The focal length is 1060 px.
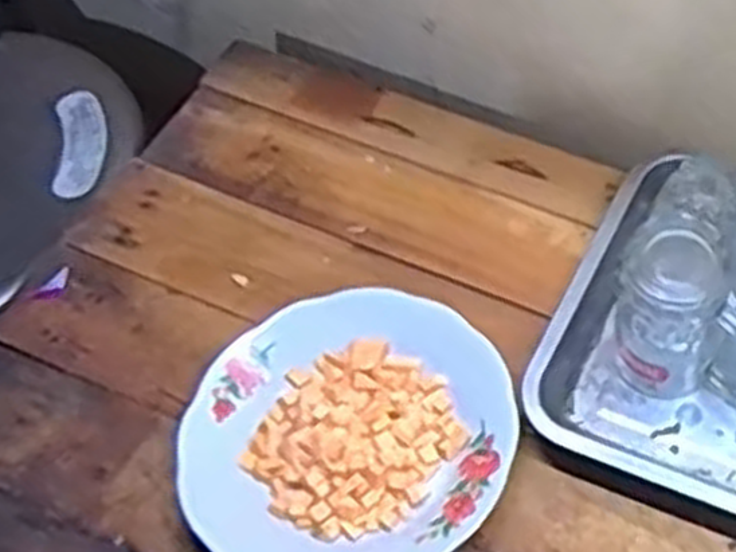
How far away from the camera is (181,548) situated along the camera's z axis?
727mm

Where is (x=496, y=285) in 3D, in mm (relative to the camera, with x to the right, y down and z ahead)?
(99, 7, 801)

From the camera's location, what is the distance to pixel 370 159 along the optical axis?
87.2 cm

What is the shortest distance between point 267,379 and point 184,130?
10.48 inches

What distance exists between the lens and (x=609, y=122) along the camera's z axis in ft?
2.737

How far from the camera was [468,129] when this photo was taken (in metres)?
0.877

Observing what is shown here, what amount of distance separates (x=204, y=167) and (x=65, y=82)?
0.215 metres

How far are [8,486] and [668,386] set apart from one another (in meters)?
0.442

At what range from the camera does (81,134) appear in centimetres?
101.9

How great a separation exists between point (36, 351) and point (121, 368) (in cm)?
6.1

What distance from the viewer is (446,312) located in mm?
751

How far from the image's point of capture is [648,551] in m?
0.661

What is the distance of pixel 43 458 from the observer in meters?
0.790

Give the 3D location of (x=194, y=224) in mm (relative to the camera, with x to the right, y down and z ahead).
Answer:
(-126, -41, 880)

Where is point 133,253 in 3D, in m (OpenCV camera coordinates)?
(-0.167, -0.019, 0.870)

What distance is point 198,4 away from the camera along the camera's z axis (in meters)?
1.103
